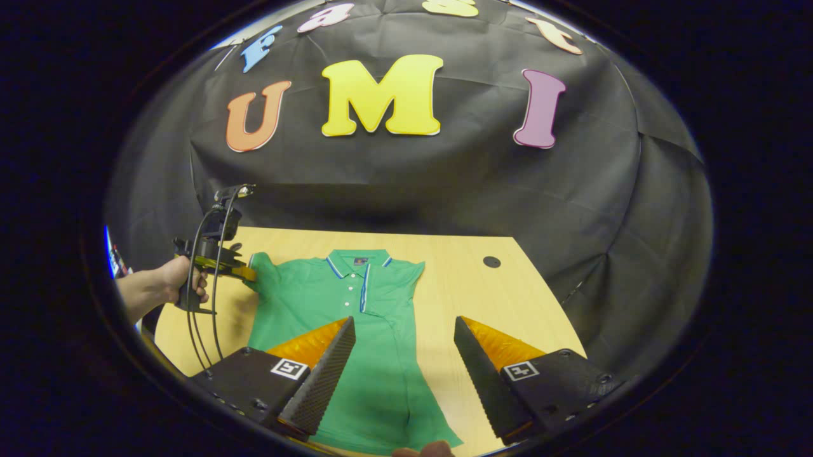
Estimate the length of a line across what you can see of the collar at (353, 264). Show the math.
Real size ≈ 16.1 cm
Opposite edges: (328, 264), (389, 264)
Size in the image = 389 - 328 = 61 px
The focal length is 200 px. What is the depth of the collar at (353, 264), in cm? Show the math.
Depth = focal length · real size / size in the image = 200 · 16.1 / 61 = 52.8 cm
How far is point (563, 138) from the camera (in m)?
0.408
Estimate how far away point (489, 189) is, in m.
0.589
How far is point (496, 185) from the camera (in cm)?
57.5
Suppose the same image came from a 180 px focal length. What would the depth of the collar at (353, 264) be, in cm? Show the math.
Depth = focal length · real size / size in the image = 180 · 16.1 / 61 = 47.5 cm
